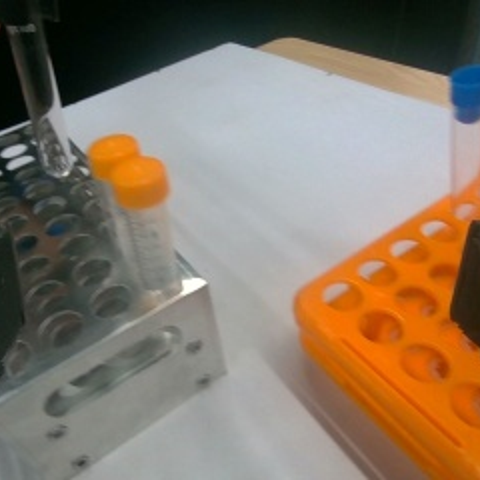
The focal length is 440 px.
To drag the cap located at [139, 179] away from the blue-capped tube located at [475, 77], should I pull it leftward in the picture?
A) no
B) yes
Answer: B
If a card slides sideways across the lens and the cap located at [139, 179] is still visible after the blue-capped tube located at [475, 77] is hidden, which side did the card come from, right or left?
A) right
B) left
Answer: A
